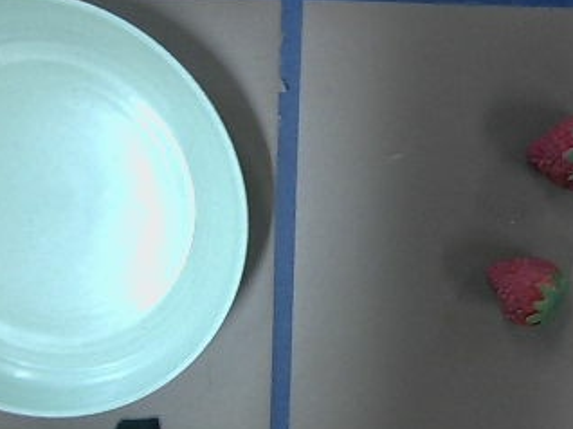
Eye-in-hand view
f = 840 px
- Which one would leave less free room on a small plate if set down on it, the plate at x=36, y=200 or the strawberry at x=528, y=283?
= the plate
- At the same range, which of the strawberry at x=528, y=283 or the plate at x=36, y=200 would return more points to a depth camera?
= the plate
- Tapping the strawberry at x=528, y=283 on its left edge sends it which way, away from the centre or toward the centre of the image?
= away from the centre
